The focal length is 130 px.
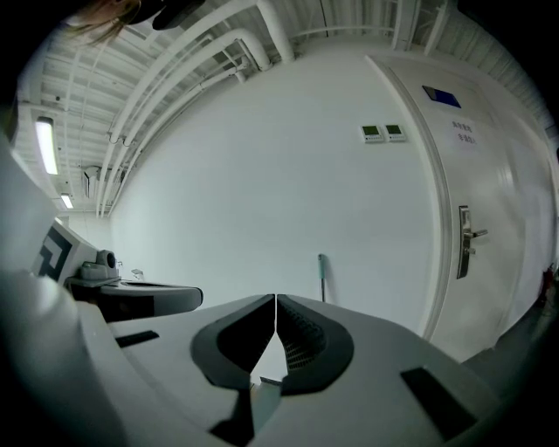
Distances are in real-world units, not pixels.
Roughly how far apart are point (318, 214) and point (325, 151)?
0.920 ft

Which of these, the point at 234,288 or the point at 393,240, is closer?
the point at 393,240

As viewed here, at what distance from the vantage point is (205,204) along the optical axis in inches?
28.71

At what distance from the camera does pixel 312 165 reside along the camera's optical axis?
1.754 feet

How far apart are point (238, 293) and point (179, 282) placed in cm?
59.8

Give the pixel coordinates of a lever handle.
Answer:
(478,234)

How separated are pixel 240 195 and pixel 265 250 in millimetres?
301

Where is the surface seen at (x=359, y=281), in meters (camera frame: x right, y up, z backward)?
(0.331, -0.233, -0.473)

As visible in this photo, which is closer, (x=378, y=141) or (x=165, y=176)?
(x=378, y=141)

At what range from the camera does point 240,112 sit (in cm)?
65.7

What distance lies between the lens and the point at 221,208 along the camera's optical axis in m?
0.689

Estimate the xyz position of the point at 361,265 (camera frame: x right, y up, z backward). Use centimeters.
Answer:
(33.2, -16.5, -47.3)

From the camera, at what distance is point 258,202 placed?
61.6cm

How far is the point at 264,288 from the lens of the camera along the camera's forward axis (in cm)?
60.8

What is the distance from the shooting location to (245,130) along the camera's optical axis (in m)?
0.642

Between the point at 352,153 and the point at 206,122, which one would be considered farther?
the point at 206,122

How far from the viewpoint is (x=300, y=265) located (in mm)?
553

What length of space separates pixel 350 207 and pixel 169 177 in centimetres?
133.7
